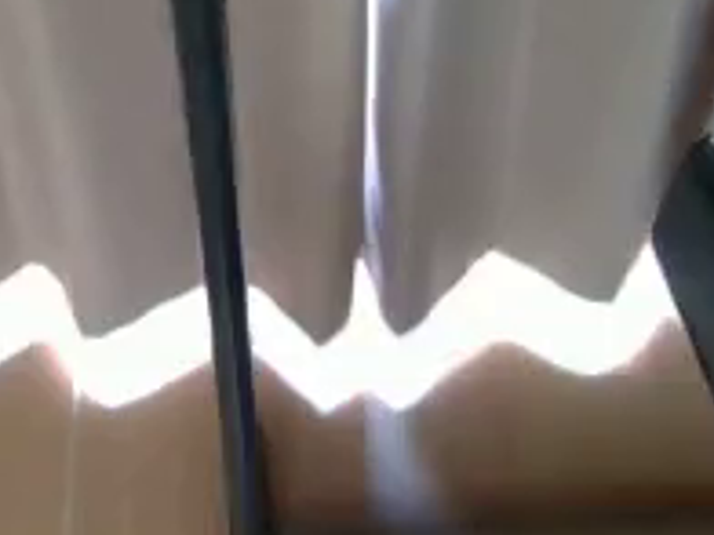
**Question:** Please tell me the depth of the spot at pixel (147, 278) as seen from the camera. [cm]
**Answer:** 110.8 cm

**Question:** How far off is the spot at pixel (632, 89) from whoever took this picture in cm?
**Answer:** 96.1 cm

**Question:** Need depth of the spot at pixel (606, 282) from the camera. [cm]
**Answer:** 117.4 cm

